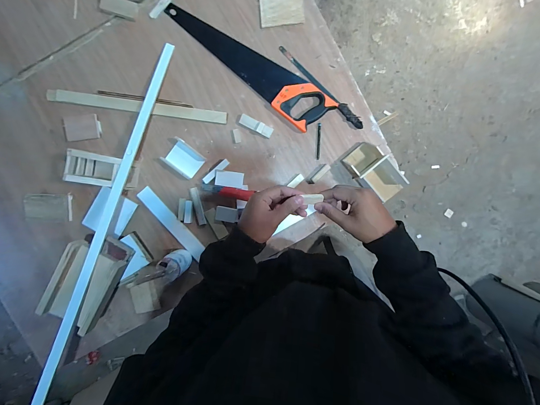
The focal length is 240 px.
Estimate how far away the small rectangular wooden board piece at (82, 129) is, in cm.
65.8
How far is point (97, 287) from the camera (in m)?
0.578
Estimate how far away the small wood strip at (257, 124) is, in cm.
65.6
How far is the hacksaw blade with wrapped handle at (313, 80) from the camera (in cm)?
64.8
